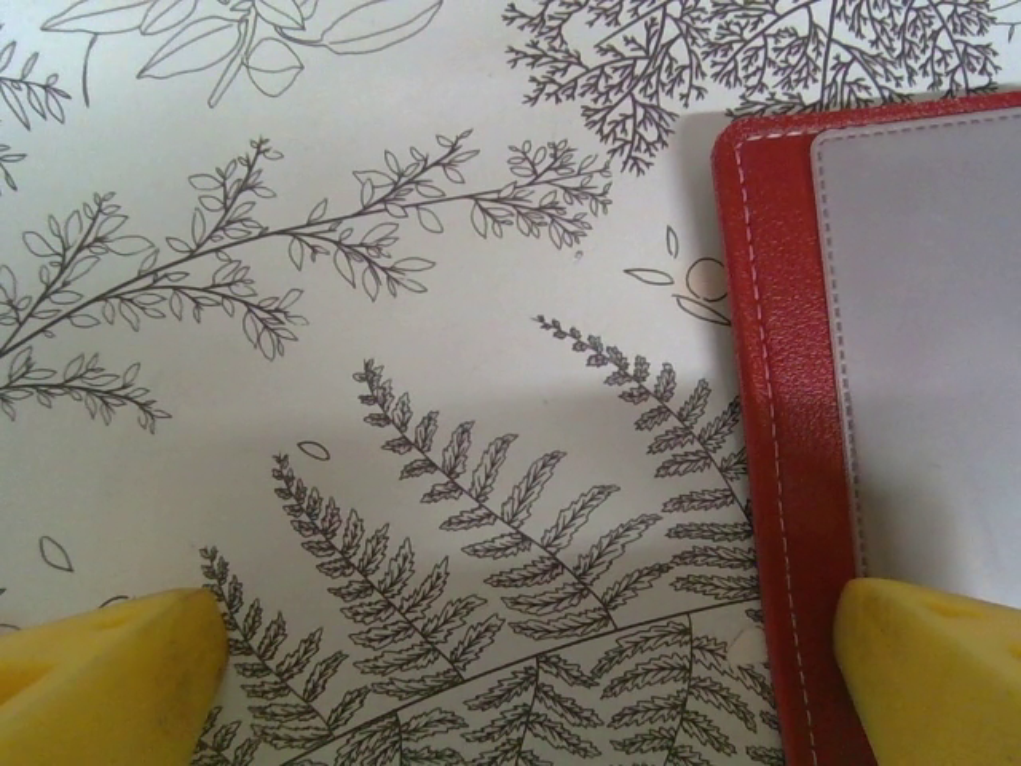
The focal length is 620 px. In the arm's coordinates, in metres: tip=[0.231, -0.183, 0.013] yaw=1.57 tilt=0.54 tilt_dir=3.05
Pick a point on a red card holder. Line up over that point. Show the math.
Red card holder: at (763, 152)
Where the gripper would land: (527, 607)
Gap right in the image ≈ 0.038 m
Gap up in the image ≈ 0.069 m
Image right, in the arm's axes = (cos(yaw), sin(yaw)) = (cos(1.57), sin(1.57)) = (0.001, 1.000)
Image up, in the arm's axes = (-sin(yaw), cos(yaw)) = (-1.000, 0.001)
Move = gap right × image right + gap up × image up = 0.038 × (0.001, 1.000) + 0.069 × (-1.000, 0.001) = (-0.069, 0.038) m
Goal = tip + move = (0.231, -0.183) + (-0.069, 0.038) = (0.162, -0.145) m
Distance to move = √((-0.069)² + 0.038²) = 0.079 m
Lined up before moving (within 0.02 m)? 0.079 ≥ 0.02, so no
